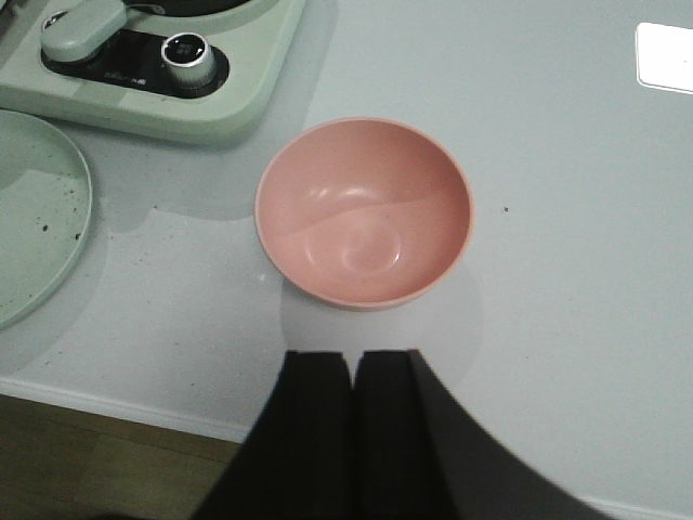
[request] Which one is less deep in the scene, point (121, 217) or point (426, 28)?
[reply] point (121, 217)
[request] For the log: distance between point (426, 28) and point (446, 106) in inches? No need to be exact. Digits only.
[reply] 3
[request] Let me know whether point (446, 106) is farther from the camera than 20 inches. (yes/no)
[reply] no
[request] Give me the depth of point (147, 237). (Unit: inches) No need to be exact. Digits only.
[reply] 15
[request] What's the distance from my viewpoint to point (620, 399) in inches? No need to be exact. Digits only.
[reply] 13
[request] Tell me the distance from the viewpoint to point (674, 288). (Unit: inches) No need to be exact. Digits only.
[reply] 14
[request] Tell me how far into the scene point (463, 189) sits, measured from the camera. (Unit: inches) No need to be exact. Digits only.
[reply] 13
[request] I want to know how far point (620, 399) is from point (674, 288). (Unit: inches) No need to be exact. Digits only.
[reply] 3
